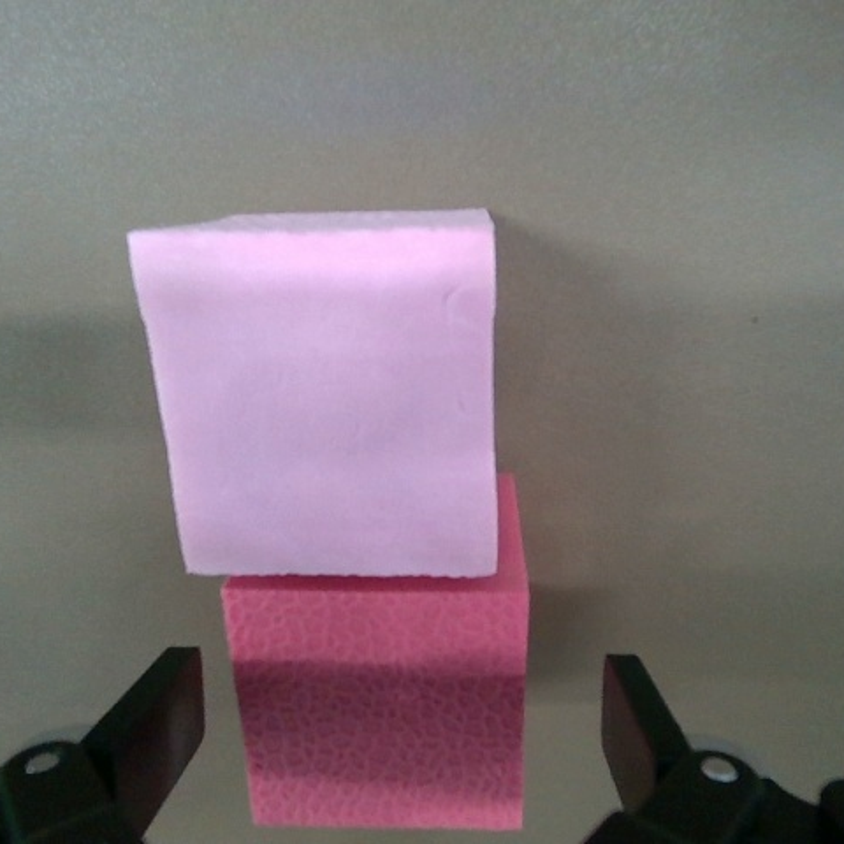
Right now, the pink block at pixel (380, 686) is 3.2 centimeters from the gripper tips.
